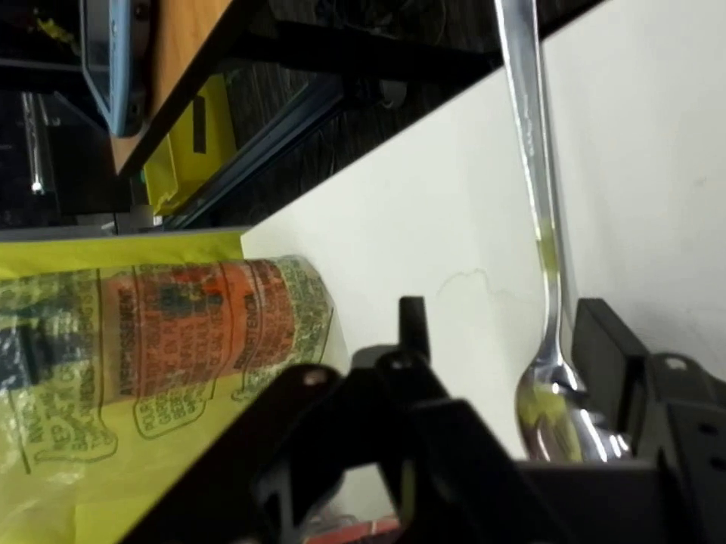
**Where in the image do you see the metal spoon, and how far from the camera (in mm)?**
(540, 158), 185 mm

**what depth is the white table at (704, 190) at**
149 mm.

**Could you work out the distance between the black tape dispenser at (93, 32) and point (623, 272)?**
Not in this picture.

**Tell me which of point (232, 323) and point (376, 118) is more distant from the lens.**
Point (376, 118).

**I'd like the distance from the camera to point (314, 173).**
1681 mm.

